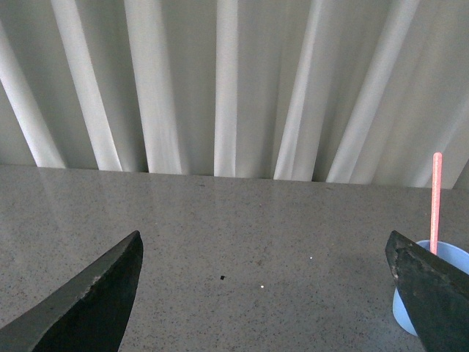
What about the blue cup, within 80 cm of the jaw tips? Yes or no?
yes
